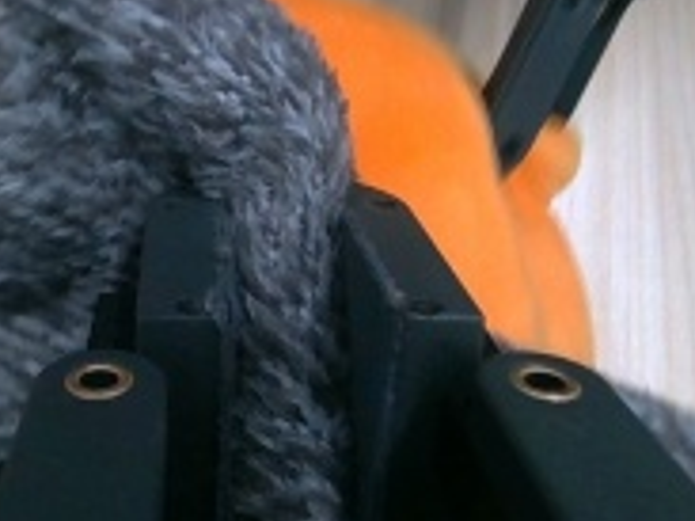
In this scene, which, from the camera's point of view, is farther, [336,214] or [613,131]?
[613,131]

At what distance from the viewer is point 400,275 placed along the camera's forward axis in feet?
0.270

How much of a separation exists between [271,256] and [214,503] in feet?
0.084

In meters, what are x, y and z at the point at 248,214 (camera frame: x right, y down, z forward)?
(-0.011, -0.005, 0.088)

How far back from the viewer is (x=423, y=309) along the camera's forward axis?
0.256 feet

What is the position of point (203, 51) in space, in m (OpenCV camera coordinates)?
(-0.015, -0.022, 0.084)

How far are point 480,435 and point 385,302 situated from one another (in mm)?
14

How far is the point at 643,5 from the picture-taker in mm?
282

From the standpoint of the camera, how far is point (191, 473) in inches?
3.01

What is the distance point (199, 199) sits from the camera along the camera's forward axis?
0.089 metres

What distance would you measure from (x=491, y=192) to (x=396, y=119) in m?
0.017

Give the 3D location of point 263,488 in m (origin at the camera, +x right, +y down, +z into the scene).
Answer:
(-0.009, 0.022, 0.083)

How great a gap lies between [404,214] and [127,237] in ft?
0.103

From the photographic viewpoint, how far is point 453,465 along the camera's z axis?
0.260ft

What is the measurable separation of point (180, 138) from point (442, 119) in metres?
0.051

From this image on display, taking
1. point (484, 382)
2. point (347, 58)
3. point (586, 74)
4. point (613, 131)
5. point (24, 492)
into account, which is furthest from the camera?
point (613, 131)

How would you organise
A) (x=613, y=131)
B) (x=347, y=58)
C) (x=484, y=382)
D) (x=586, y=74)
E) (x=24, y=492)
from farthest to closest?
(x=613, y=131), (x=586, y=74), (x=347, y=58), (x=484, y=382), (x=24, y=492)

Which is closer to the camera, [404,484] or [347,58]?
[404,484]

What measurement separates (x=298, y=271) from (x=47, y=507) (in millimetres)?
40

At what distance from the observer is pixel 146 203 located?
8.8cm

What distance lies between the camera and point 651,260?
0.242 metres

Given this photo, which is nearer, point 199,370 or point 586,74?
point 199,370

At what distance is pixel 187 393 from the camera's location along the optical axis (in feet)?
0.243
